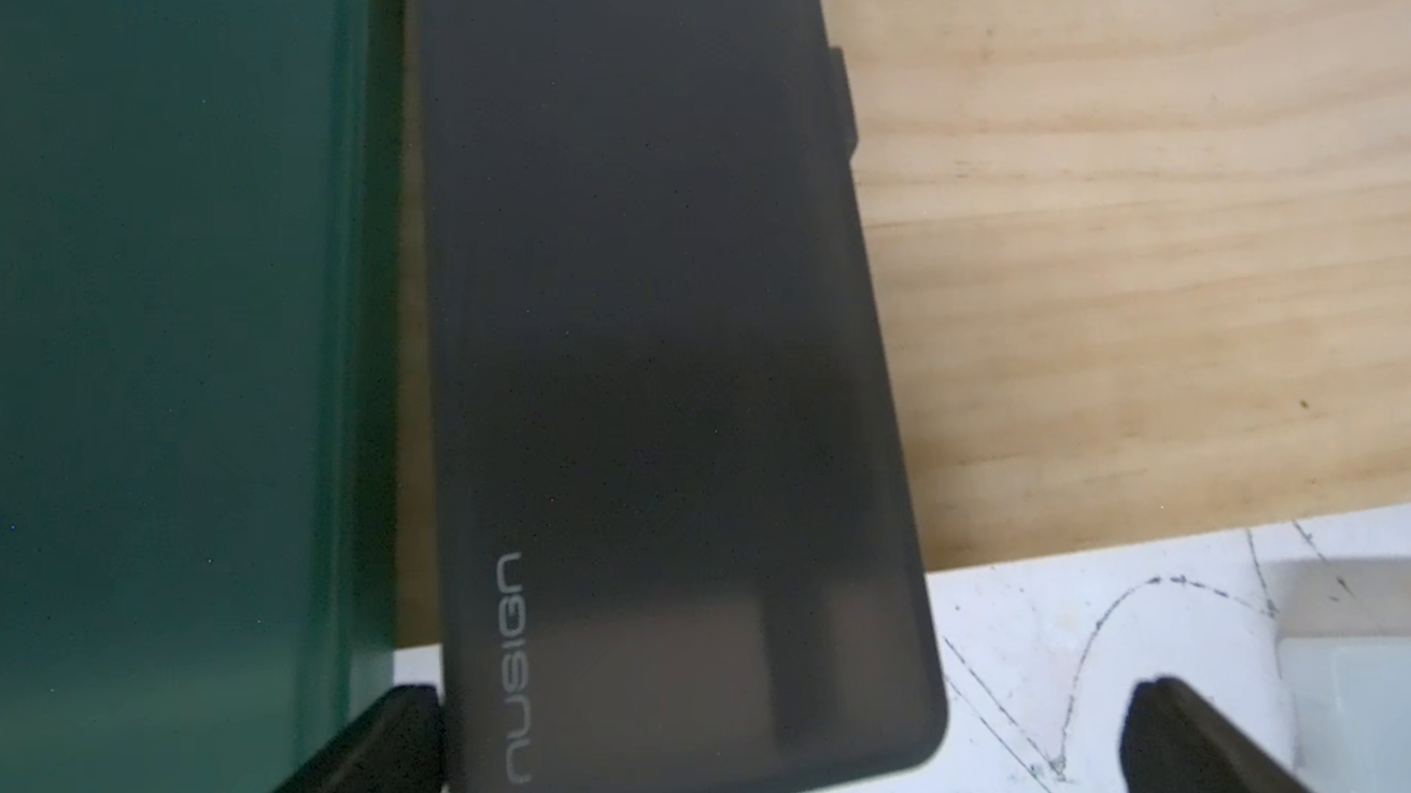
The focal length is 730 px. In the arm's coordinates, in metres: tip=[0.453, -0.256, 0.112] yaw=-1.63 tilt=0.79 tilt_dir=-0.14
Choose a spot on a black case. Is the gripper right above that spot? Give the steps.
Black case: at (647, 268)
Where the gripper would land: (784, 717)
Offset right in the picture: about -0.022 m
Offset up in the picture: about 0.059 m
Picture right, in the arm's axes = (cos(yaw), sin(yaw)) = (cos(-1.63), sin(-1.63)) = (-0.059, -0.998)
Picture up, in the arm's axes = (-sin(yaw), cos(yaw)) = (0.998, -0.059)
Move = offset right * picture right + offset up * picture up = -0.022 * (-0.059, -0.998) + 0.059 * (0.998, -0.059) = (0.060, 0.018) m
Goal = tip + move = (0.453, -0.256) + (0.060, 0.018) = (0.513, -0.238) m
Length of the move = sqrt(0.060^2 + 0.018^2) = 0.063 m
Lined up (within 0.02 m)? 0.063 >= 0.02, so no
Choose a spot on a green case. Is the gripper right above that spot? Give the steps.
Green case: at (100, 244)
Where the gripper would land: (784, 717)
Offset right in the picture: about -0.100 m
Offset up in the picture: about 0.060 m
Picture right, in the arm's axes = (cos(yaw), sin(yaw)) = (cos(-1.63), sin(-1.63)) = (-0.059, -0.998)
Picture up, in the arm's axes = (-sin(yaw), cos(yaw)) = (0.998, -0.059)
Move = offset right * picture right + offset up * picture up = -0.100 * (-0.059, -0.998) + 0.060 * (0.998, -0.059) = (0.066, 0.096) m
Goal = tip + move = (0.453, -0.256) + (0.066, 0.096) = (0.519, -0.160) m
Length of the move = sqrt(0.066^2 + 0.096^2) = 0.116 m
Lined up (within 0.02 m)? 0.116 >= 0.02, so no
